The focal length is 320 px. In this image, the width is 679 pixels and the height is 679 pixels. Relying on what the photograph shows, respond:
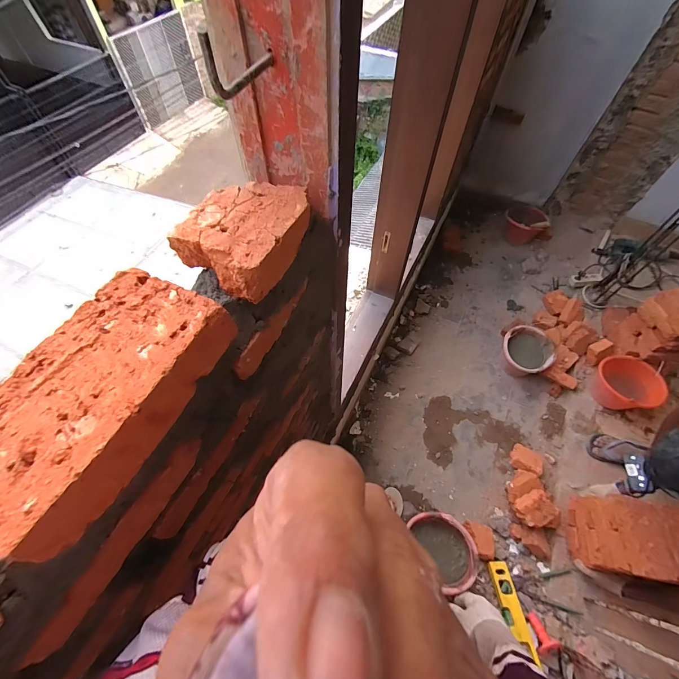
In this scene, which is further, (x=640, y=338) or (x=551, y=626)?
(x=640, y=338)

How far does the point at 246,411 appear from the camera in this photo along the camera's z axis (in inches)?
15.40

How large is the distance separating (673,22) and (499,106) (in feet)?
2.462

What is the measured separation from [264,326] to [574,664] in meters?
1.543

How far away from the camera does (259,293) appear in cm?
31.3

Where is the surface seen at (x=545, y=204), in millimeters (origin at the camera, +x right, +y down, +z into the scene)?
(1502, -984, 2332)

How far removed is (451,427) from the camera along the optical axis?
1.564 m

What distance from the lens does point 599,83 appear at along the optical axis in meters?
1.748

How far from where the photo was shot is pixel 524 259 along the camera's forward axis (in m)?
2.231

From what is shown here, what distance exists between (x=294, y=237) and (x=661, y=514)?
4.639 feet

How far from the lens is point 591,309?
1.911 m

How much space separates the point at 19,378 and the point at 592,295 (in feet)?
8.234

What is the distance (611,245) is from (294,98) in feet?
9.026

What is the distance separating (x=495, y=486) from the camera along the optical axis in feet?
4.687

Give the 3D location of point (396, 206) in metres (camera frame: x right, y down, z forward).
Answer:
(0.175, -0.409, 0.986)

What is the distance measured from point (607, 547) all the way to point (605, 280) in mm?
1538

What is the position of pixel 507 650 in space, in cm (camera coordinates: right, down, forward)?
(24.9, 46.0, 47.3)

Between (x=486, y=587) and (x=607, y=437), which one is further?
(x=607, y=437)

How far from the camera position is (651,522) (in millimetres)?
992

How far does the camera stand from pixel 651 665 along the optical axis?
108.2cm

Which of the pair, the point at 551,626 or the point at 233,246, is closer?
the point at 233,246

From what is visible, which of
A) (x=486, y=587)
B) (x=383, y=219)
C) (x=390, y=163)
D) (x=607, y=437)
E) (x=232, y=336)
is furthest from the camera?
(x=607, y=437)

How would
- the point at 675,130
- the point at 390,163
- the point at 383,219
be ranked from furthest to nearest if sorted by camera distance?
the point at 675,130, the point at 383,219, the point at 390,163
